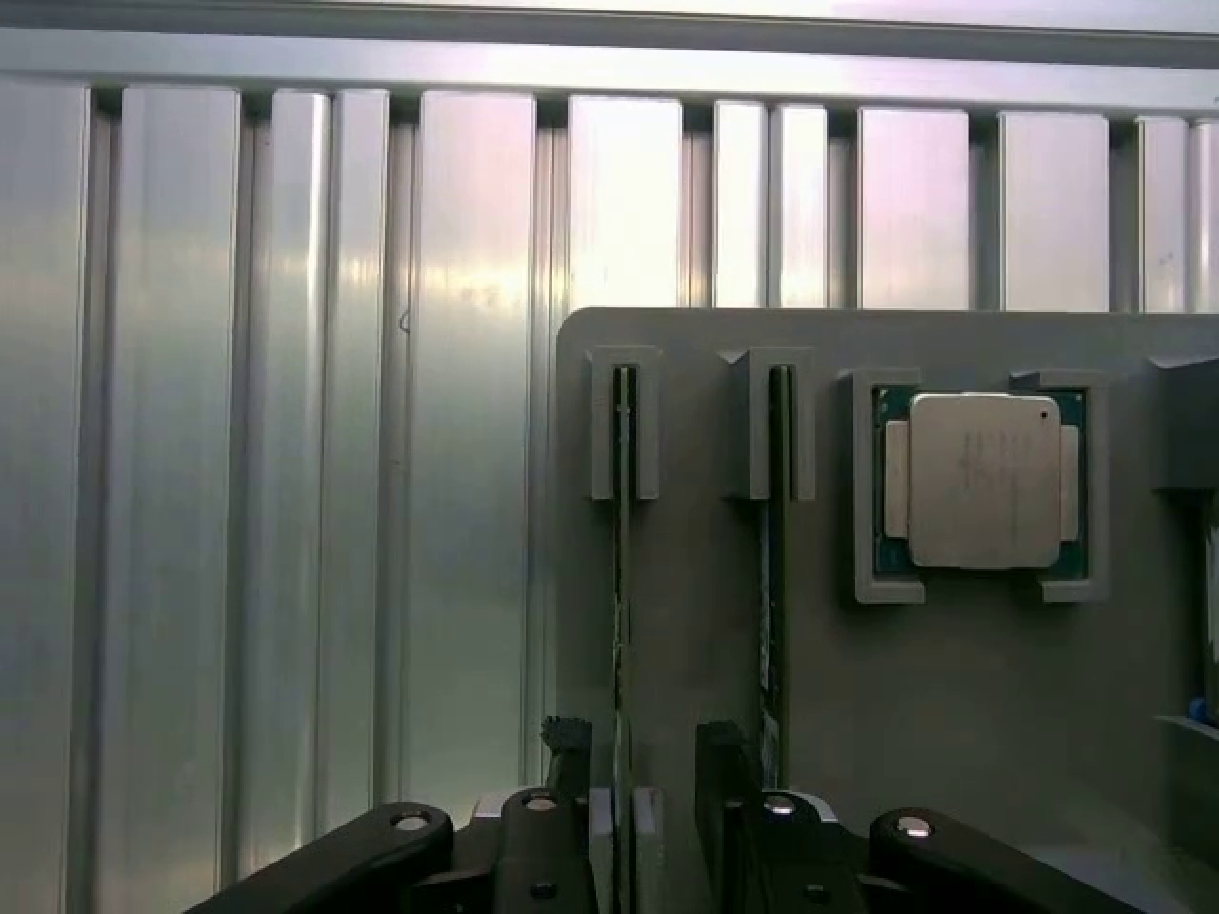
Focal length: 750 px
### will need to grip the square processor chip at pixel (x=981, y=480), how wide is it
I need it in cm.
3.7

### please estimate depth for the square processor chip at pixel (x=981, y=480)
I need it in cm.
18.2

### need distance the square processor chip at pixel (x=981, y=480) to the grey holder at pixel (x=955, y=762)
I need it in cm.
7.4

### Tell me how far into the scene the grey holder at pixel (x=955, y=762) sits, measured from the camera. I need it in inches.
7.6

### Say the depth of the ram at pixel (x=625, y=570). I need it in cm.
17.3

